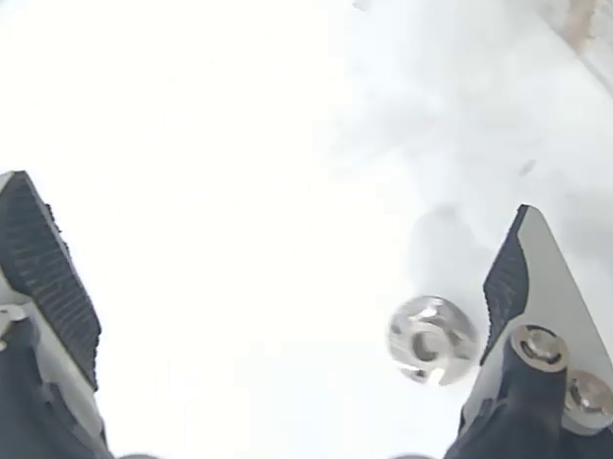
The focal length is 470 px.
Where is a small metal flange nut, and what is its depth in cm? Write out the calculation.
Pixel: (429, 342)
Edges: (399, 308), (465, 374)
Size in pixels = √((465 - 399)² + (374 - 308)²) = 93 px
Actual size ≈ 5.6 cm
Distance = focal length · actual size / size in pixels = 470 · 5.6 / 93 = 28.3 cm
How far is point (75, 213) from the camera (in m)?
0.452
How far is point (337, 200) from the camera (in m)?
0.344
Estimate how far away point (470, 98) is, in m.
0.311
